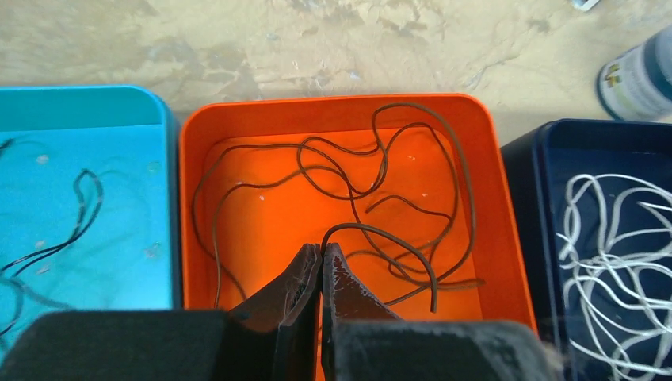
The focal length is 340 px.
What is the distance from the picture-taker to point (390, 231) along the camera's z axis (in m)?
0.242

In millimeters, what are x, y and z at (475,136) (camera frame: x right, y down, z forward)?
(89, -38, 224)

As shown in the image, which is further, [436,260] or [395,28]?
[395,28]

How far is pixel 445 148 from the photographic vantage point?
0.261 metres

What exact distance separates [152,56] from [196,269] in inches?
6.39

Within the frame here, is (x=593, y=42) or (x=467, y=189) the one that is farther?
(x=593, y=42)

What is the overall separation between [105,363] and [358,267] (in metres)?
0.210

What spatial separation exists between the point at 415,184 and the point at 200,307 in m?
0.163

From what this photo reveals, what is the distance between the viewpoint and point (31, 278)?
20.2cm

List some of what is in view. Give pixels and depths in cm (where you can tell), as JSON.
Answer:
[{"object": "thin black cable", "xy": [82, 210]}, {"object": "dark brown cable", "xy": [380, 159]}, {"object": "orange tray", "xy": [491, 237], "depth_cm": 22.0}]

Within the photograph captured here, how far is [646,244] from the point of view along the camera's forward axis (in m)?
0.271

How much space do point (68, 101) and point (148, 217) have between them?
0.078 m

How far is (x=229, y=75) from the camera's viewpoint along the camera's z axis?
0.250 m

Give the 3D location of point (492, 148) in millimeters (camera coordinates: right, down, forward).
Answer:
(93, -28, 208)

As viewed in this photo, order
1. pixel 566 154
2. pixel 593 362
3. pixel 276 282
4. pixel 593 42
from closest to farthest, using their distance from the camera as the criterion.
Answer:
pixel 276 282
pixel 593 362
pixel 566 154
pixel 593 42

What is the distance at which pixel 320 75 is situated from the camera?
0.261 metres

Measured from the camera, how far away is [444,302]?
238 mm

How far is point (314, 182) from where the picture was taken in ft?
0.791
